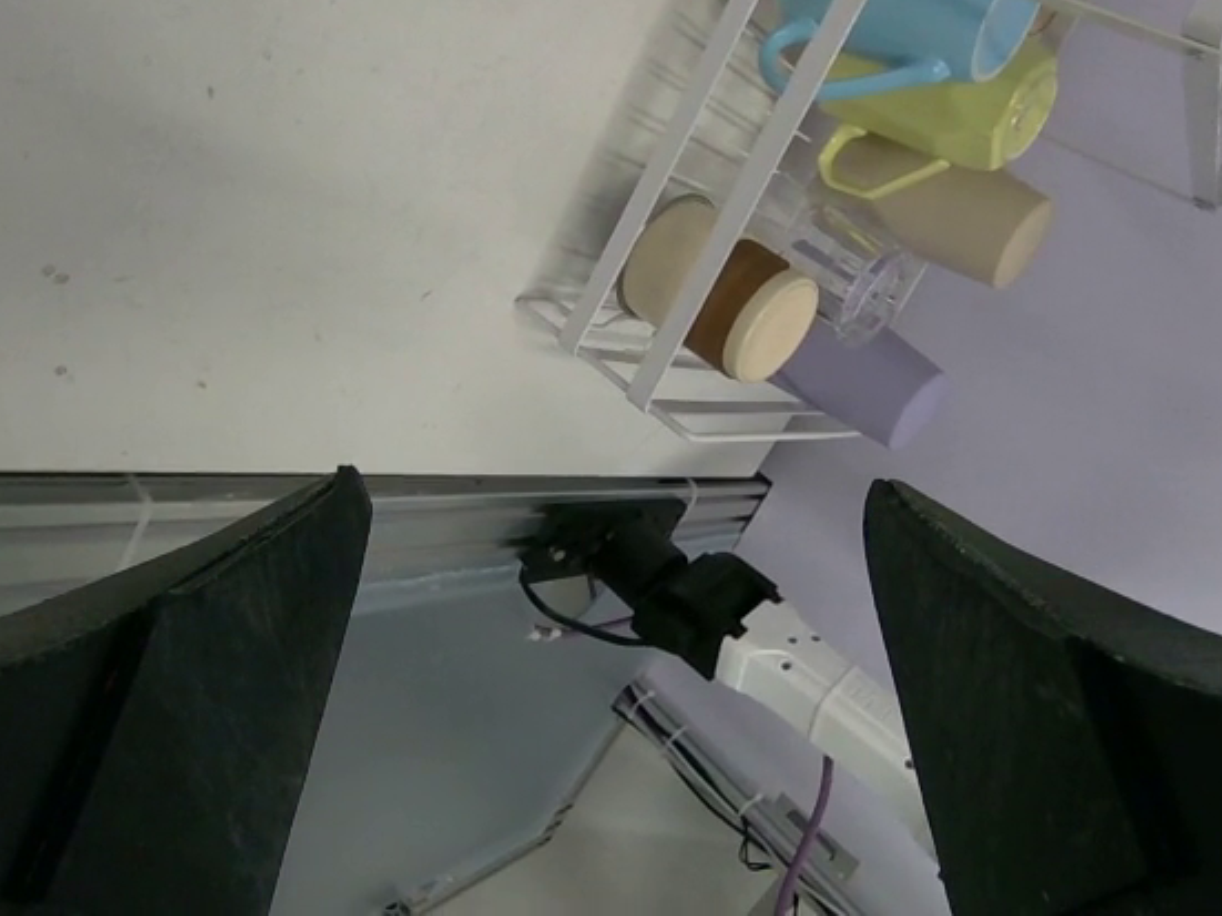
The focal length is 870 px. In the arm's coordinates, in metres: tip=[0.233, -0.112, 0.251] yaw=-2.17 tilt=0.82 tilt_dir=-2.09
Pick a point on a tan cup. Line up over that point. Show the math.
Tan cup: at (757, 311)
Where the gripper would land: (63, 43)
Gap right in the picture: about 0.205 m
Gap up in the picture: about -0.163 m
Picture right, in the arm's axes = (cos(yaw), sin(yaw)) = (cos(-2.17), sin(-2.17)) = (-0.564, -0.826)
Picture up, in the arm's axes = (-sin(yaw), cos(yaw)) = (0.826, -0.564)
Move = gap right * picture right + gap up * picture up = 0.205 * (-0.564, -0.826) + (-0.163) * (0.826, -0.564) = (-0.250, -0.077) m
Goal = tip + move = (0.233, -0.112) + (-0.250, -0.077) = (-0.017, -0.189) m
Distance to move = sqrt((-0.250)^2 + (-0.077)^2) = 0.262 m
Lined up to begin with (within 0.02 m)? 0.262 >= 0.02, so no
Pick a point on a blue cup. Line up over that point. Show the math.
Blue cup: at (934, 23)
Where the gripper would land: (63, 43)
Gap right in the picture: about 0.300 m
Gap up in the picture: about -0.048 m (measured in the arm's xy plane; from this camera angle, the point appears above the landing spot)
Picture right, in the arm's axes = (cos(yaw), sin(yaw)) = (cos(-2.17), sin(-2.17)) = (-0.564, -0.826)
Picture up, in the arm's axes = (-sin(yaw), cos(yaw)) = (0.826, -0.564)
Move = gap right * picture right + gap up * picture up = 0.300 * (-0.564, -0.826) + (-0.048) * (0.826, -0.564) = (-0.209, -0.221) m
Goal = tip + move = (0.233, -0.112) + (-0.209, -0.221) = (0.024, -0.333) m
Distance to move = sqrt((-0.209)^2 + (-0.221)^2) = 0.304 m
Lined up to begin with (within 0.02 m)? 0.304 >= 0.02, so no
